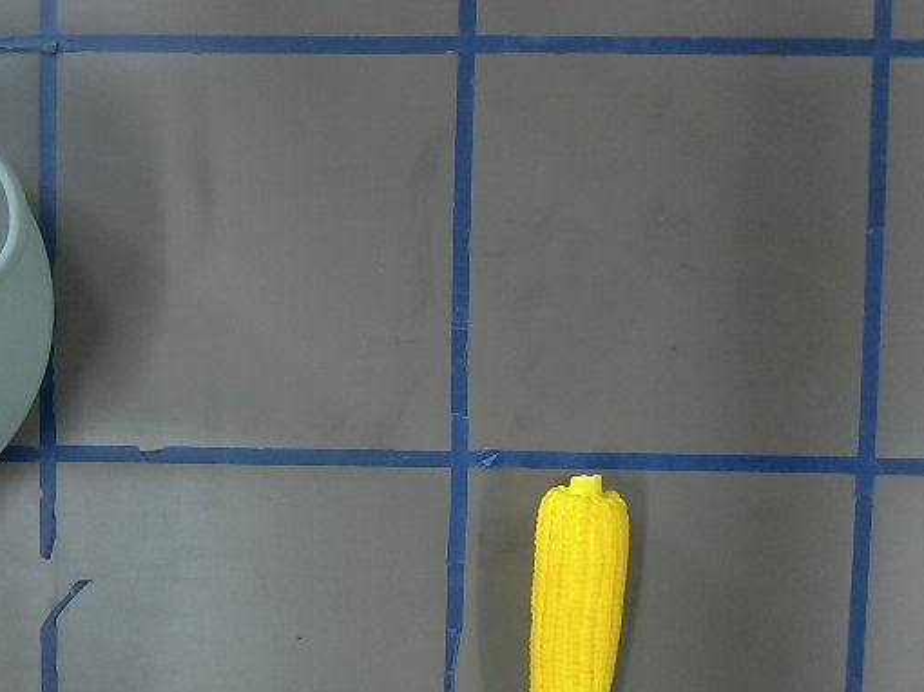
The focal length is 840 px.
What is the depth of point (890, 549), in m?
0.49
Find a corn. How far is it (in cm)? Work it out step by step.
Position in the image: (584, 520)
Opposite edges: (530, 636), (619, 642)
Size in the image = sqrt((619 - 530)^2 + (642 - 636)^2) = 89 px
Real size: about 4.8 cm
Depth = focal length * real size / size in the image = 840 * 4.8 / 89 = 45.3 cm
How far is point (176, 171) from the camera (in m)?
0.49
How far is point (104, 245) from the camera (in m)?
0.49
